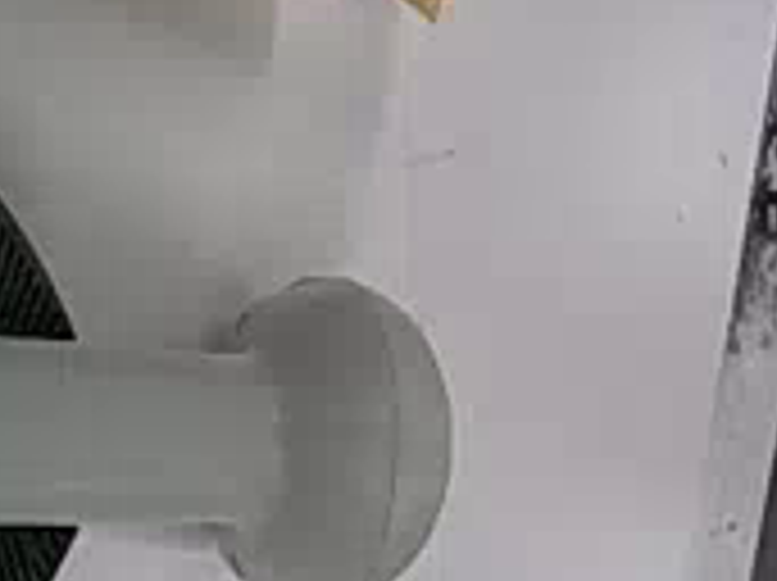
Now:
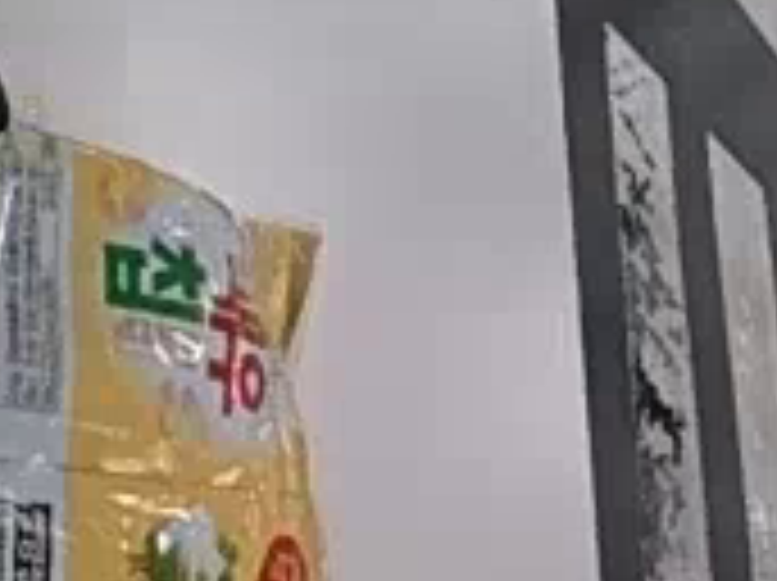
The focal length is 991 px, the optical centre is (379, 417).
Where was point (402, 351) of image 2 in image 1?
out of view
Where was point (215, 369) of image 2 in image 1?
out of view
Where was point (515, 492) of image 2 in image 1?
out of view
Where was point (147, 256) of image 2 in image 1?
out of view
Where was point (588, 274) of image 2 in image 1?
out of view
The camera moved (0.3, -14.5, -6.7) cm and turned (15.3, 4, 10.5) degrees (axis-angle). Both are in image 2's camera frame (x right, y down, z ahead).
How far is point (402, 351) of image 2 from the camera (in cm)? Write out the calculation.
In image 1: out of view, so can't triangulate
Estimated depth ≈ 45.5 cm
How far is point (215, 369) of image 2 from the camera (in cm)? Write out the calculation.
In image 1: out of view, so can't triangulate
Estimated depth ≈ 26.0 cm
